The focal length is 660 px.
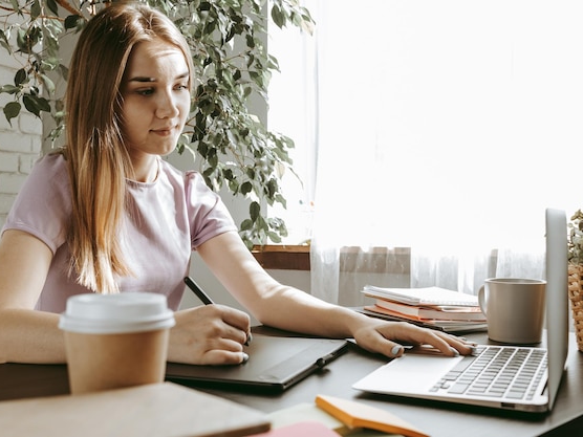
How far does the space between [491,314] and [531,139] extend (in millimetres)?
1135

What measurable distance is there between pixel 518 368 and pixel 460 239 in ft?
4.54

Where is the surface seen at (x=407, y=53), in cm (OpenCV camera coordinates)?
(41, -58, 236)

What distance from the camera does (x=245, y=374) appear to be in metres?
0.83

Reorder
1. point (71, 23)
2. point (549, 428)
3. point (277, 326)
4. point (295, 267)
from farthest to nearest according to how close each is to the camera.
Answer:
1. point (295, 267)
2. point (71, 23)
3. point (277, 326)
4. point (549, 428)

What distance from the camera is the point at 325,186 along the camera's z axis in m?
2.52

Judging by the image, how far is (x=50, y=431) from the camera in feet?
1.23

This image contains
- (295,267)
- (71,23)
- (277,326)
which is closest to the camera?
(277,326)

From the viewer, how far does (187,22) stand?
2187 mm

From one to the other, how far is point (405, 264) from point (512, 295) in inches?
48.9

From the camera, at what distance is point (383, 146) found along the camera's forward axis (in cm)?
242

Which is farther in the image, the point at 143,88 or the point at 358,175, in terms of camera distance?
the point at 358,175

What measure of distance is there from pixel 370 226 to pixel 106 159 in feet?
4.23

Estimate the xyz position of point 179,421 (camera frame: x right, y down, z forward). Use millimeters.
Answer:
(-65, 119, 388)

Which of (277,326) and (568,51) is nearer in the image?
(277,326)

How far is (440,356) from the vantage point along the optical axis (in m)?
0.98

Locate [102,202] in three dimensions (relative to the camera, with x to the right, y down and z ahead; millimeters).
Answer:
(-378, -31, 1321)

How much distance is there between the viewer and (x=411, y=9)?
235cm

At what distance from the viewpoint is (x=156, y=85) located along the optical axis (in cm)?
142

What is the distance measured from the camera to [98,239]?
1.29 meters

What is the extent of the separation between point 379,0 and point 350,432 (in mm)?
2079

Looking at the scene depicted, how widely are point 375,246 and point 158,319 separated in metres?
2.04

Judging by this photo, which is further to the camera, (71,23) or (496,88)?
(496,88)
